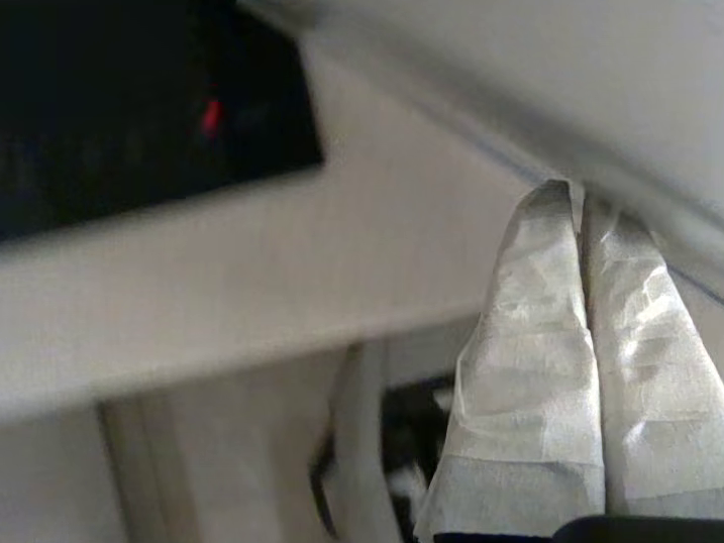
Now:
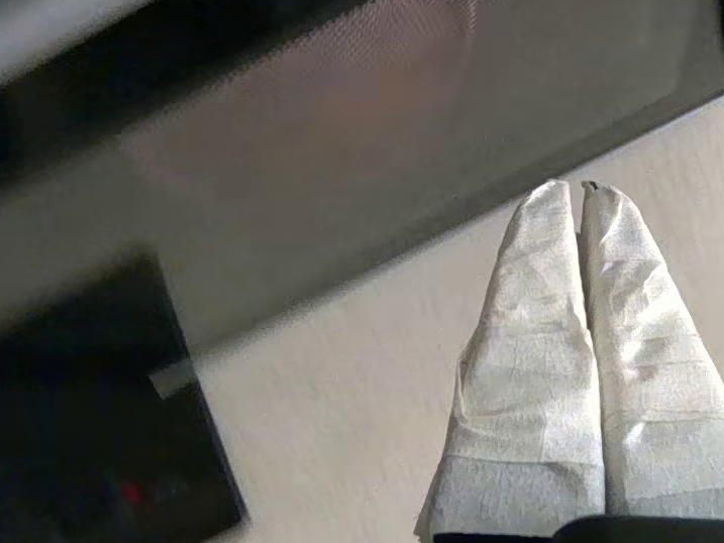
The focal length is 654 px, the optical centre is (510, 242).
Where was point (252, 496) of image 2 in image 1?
[331, 133]
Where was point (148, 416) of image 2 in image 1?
[239, 31]
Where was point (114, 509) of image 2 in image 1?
[191, 116]
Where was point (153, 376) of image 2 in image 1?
out of view
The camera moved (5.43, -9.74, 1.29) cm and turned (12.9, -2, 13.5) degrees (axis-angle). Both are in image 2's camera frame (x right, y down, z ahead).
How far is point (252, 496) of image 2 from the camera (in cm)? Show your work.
Same point in image 1: (331, 133)
Lens distortion: small
Without the rotation = (331, 133) rotated by (-12.9, 2, -13.5) degrees = (353, 322)
Disparity in y = 322 - 496 = -174 px
Pixels from centre = 322 - 242 = 80 px
Depth = (focal length * move down - pixels from centre * move ahead) / disparity = (654 * (-9.74) - 80 * 1.29) / (-174) = (-6369.96 - 103.2) / (-174) = -6473.16 / (-174) = 37.2 cm
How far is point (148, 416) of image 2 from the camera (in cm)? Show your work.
Same point in image 1: (239, 31)
Lens distortion: small
Without the rotation = (239, 31) rotated by (-12.9, 2, -13.5) degrees = (251, 248)
Disparity in y = 248 - 416 = -168 px
Pixels from centre = 248 - 242 = 6 px
Depth = (focal length * move down - pixels from centre * move ahead) / disparity = (654 * (-9.74) - 6 * 1.29) / (-168) = (-6369.96 - 7.74) / (-168) = -6377.7 / (-168) = 38.0 cm
